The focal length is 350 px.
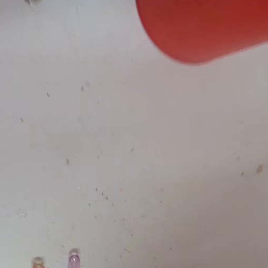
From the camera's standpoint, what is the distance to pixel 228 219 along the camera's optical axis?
345 millimetres

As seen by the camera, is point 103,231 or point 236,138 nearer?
point 103,231

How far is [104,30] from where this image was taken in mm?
292

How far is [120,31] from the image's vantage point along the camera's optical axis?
29.9cm

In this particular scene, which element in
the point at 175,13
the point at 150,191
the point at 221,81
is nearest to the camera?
the point at 175,13

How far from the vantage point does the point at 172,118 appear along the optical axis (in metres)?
0.320

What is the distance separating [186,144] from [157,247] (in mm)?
88

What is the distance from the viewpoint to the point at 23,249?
0.844 ft

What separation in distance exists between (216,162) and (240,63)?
86 millimetres

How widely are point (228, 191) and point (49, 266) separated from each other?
0.579ft

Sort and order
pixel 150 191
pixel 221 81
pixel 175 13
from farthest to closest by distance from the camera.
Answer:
pixel 221 81, pixel 150 191, pixel 175 13

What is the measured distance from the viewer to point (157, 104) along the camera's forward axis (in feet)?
1.027

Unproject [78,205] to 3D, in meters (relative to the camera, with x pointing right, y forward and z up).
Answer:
(-0.046, 0.278, -0.055)

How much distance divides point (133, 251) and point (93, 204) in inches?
2.11

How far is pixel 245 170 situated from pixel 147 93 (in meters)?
0.120

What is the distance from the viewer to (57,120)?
0.273m

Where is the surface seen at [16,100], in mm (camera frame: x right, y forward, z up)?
(-90, 258, 24)

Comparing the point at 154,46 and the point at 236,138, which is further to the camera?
the point at 236,138

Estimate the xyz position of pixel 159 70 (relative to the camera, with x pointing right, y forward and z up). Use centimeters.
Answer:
(1.8, 31.4, 4.8)

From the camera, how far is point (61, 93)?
275 millimetres

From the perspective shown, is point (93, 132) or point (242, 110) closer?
point (93, 132)

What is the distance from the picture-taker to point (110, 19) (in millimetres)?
295
